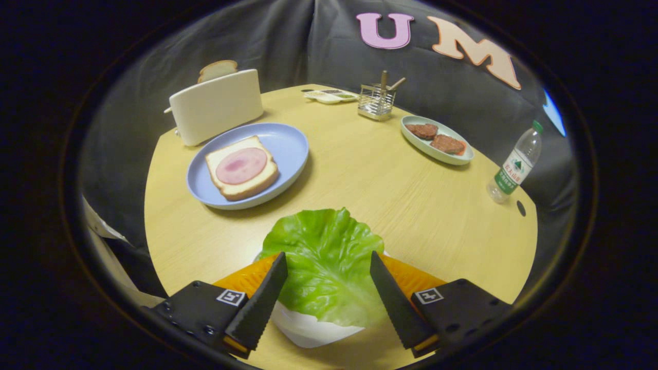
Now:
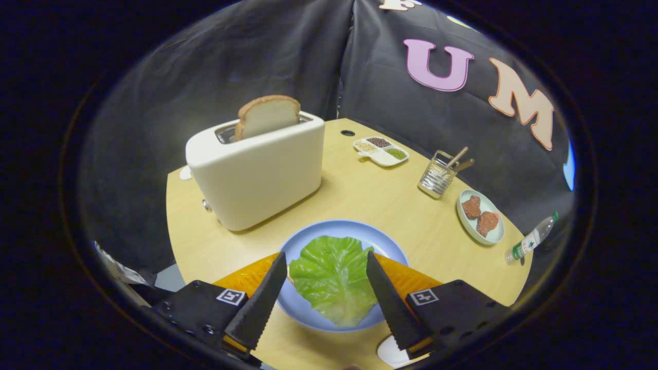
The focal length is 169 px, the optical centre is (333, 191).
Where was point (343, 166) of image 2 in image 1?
[292, 107]
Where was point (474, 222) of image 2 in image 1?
[428, 141]
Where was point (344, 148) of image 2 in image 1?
[298, 98]
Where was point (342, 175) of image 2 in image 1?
[285, 112]
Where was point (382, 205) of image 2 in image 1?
[312, 125]
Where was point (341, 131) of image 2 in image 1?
[302, 90]
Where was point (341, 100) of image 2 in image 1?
[309, 71]
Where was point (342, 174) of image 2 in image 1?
[286, 112]
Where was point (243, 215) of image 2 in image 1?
[198, 132]
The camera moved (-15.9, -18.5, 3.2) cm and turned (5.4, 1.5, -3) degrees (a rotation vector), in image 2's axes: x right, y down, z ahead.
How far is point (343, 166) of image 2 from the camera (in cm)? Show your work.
Match in image 1: (292, 107)
Lens distortion: too large to triangulate
Depth by eye ≈ 44.6 cm
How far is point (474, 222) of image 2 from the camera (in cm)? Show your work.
Match in image 1: (428, 141)
Lens distortion: too large to triangulate
Depth by eye ≈ 33.3 cm
